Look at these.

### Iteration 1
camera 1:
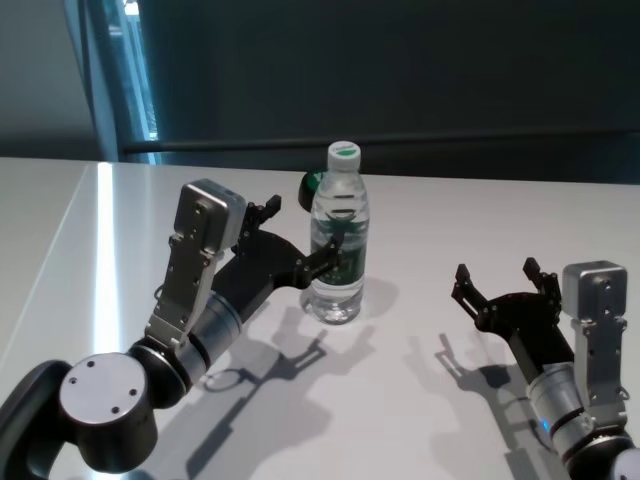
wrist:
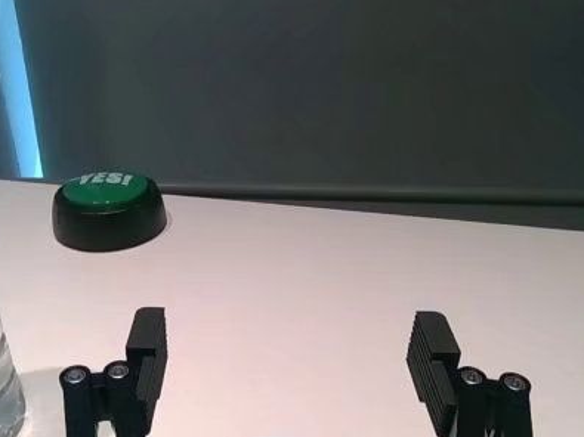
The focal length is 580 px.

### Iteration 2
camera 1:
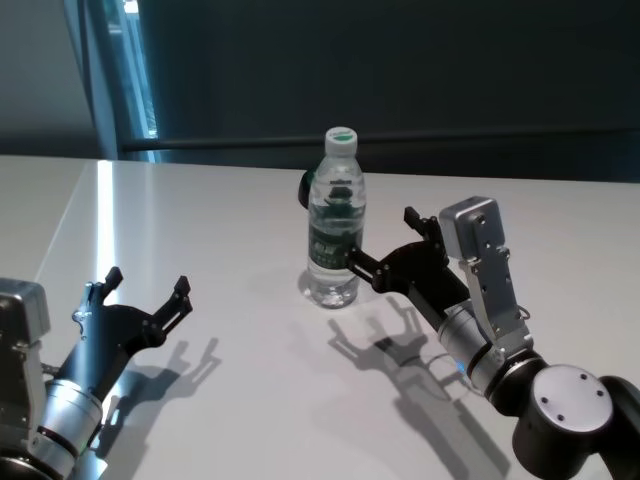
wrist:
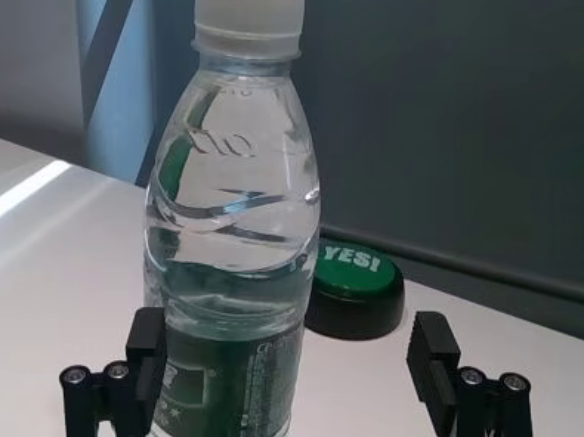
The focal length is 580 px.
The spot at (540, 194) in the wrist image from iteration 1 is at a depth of 0.836 m.
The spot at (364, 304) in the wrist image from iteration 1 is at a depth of 0.370 m.
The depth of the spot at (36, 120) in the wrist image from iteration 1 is 1.026 m.
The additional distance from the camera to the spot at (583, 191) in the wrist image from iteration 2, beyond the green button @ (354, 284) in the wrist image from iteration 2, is 0.513 m.
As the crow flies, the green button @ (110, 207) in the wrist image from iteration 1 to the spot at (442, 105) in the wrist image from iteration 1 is 0.721 m.
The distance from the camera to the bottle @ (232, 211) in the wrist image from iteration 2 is 0.173 m.
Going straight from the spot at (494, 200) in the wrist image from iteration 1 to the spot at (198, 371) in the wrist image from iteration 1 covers 0.623 m.
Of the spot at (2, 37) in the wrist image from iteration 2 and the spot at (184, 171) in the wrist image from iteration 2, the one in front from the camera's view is the spot at (184, 171) in the wrist image from iteration 2.
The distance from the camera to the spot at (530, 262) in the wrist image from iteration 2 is 0.974 m.
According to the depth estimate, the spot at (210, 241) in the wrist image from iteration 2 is 0.176 m from the camera.
